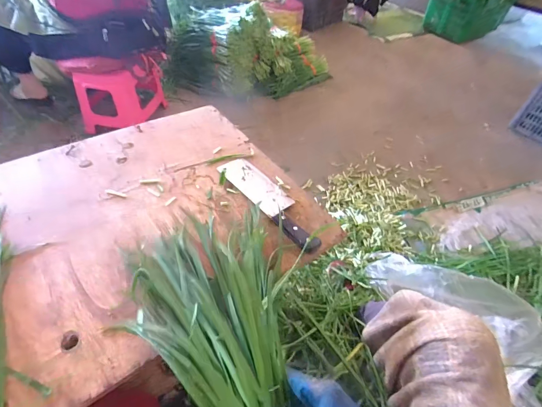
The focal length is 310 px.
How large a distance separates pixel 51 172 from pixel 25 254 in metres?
0.196

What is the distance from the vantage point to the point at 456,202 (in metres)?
1.268

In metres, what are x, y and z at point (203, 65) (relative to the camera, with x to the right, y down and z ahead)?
(-0.363, -0.741, 1.656)

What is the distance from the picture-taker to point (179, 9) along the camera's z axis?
220.3cm

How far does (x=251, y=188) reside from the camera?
61.9 cm

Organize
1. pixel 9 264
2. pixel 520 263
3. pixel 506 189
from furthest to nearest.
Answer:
pixel 506 189 > pixel 520 263 > pixel 9 264

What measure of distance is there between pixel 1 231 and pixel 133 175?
0.225 metres

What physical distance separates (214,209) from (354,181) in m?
0.862

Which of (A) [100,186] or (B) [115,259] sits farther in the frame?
(A) [100,186]

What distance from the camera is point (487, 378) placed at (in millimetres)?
400

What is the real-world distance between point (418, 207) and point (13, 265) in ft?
4.014

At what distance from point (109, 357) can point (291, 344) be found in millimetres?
320

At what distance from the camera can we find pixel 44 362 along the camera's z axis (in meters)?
0.390

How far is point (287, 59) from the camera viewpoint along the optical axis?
173.5 cm

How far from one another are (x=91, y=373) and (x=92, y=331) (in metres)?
0.053

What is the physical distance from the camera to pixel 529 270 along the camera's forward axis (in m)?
1.033

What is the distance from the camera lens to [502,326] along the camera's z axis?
74.9 centimetres

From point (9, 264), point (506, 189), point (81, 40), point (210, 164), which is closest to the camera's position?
point (9, 264)

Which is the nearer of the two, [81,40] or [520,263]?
[520,263]

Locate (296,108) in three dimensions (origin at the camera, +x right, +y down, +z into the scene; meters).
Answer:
(0.145, -0.542, 1.760)

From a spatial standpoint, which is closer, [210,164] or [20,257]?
[20,257]

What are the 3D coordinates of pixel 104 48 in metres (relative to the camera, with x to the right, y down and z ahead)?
(-0.630, -0.586, 1.168)

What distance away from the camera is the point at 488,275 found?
38.04 inches
